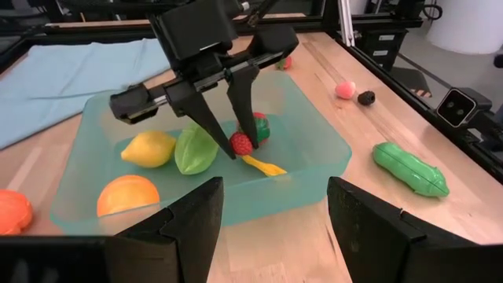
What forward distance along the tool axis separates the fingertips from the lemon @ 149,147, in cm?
About 16.8 centimetres along the axis.
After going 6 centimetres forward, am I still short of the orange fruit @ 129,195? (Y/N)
Y
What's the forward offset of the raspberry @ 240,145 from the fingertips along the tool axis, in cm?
Something like 13.8 centimetres.
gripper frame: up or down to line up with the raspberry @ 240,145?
To aim directly at the raspberry @ 240,145, the end effector must shift, in its own frame, down.
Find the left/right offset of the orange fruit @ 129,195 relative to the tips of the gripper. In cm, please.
For the orange fruit @ 129,195: 11.6 centimetres to the left.
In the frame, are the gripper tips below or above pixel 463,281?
The gripper tips appear above pixel 463,281 in the frame.
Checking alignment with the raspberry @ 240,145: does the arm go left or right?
Pretty sure it's left.
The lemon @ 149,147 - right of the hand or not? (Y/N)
N
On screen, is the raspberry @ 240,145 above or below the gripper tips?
The raspberry @ 240,145 appears above the gripper tips in the camera image.
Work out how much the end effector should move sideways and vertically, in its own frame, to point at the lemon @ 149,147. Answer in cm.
Aligning the claw with the lemon @ 149,147 in the end effector's frame takes 12.7 centimetres to the left and 4.5 centimetres down.
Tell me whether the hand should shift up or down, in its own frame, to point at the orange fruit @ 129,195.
In the gripper frame, pointing straight at the orange fruit @ 129,195 requires the gripper to move down.
